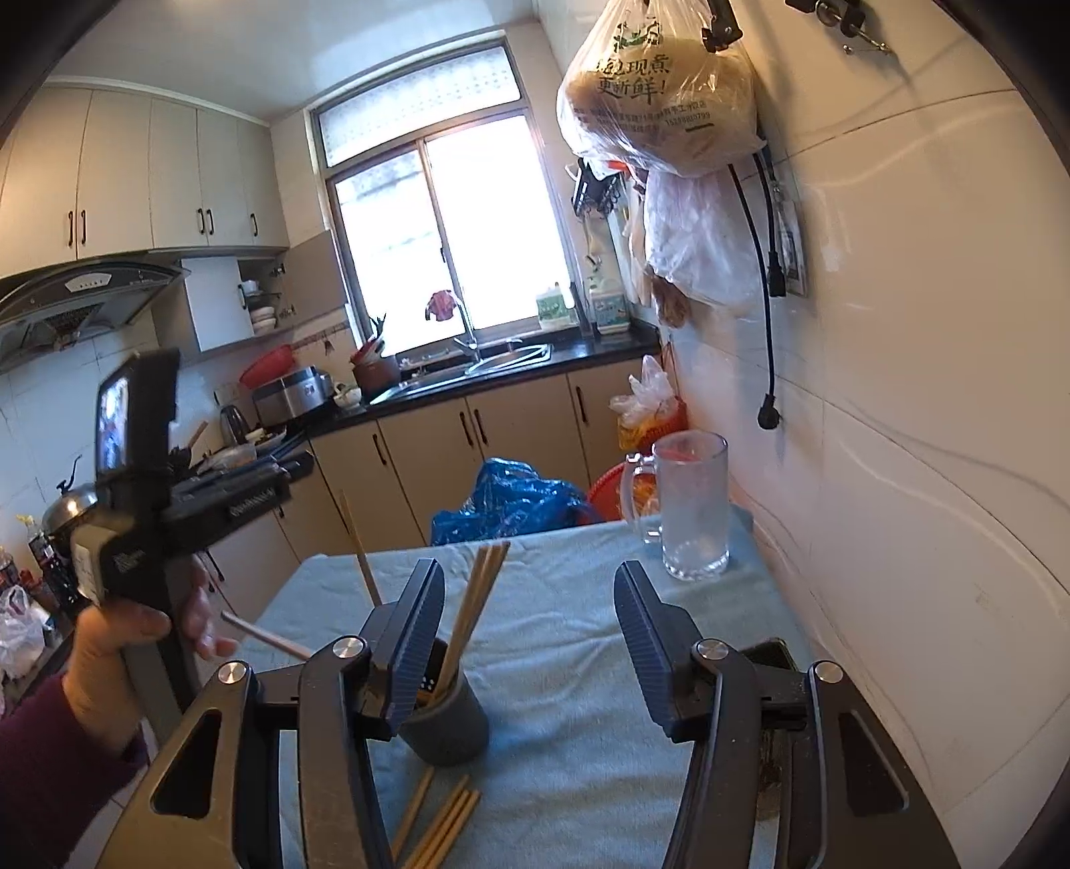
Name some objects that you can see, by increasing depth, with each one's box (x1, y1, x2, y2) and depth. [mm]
1. dark gray cup: [399, 640, 490, 767], 262 mm
2. clear glass mug: [620, 430, 729, 580], 373 mm
3. white plastic bag: [645, 171, 761, 317], 505 mm
4. blue plastic bag: [431, 458, 601, 545], 917 mm
5. white plastic bag: [609, 355, 678, 429], 1133 mm
6. silver rice cooker: [251, 366, 333, 428], 1474 mm
7. metal kettle: [220, 404, 251, 446], 1554 mm
8. metal kitchen sink: [465, 344, 552, 377], 1607 mm
9. red plastic bowl: [239, 344, 296, 390], 1758 mm

